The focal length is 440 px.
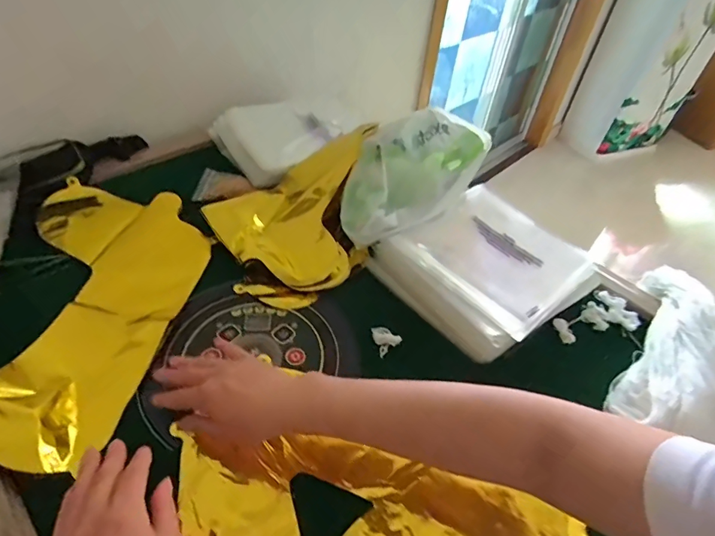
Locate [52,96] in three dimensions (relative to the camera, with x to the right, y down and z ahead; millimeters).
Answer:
(-468, -264, 671)

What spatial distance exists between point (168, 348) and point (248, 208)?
0.797 ft

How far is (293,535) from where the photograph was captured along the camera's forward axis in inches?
14.56

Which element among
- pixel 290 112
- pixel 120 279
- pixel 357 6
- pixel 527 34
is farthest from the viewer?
pixel 527 34

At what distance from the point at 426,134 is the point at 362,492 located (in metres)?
0.49

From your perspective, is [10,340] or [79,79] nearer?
[10,340]

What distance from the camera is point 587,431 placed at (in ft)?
1.02

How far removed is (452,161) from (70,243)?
0.56m

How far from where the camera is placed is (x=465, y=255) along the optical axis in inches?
23.31

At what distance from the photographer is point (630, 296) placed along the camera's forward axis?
0.61m

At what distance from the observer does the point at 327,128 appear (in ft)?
2.68

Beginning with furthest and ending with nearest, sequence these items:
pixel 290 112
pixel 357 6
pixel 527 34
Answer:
pixel 527 34 → pixel 357 6 → pixel 290 112

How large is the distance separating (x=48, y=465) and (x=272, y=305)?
26.4 centimetres

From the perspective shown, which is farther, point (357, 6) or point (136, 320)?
point (357, 6)

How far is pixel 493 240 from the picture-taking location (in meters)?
0.63

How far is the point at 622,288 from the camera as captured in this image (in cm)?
61.3

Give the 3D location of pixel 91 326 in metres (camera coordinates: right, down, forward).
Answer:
(-0.301, 0.067, 0.494)

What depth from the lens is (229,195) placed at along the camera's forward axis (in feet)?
2.19

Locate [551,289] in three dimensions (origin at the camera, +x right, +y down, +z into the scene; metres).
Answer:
(0.249, 0.027, 0.561)

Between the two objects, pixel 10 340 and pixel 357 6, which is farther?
pixel 357 6

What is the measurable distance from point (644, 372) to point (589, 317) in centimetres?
9.7

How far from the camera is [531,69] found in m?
2.45

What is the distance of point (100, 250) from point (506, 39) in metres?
2.06
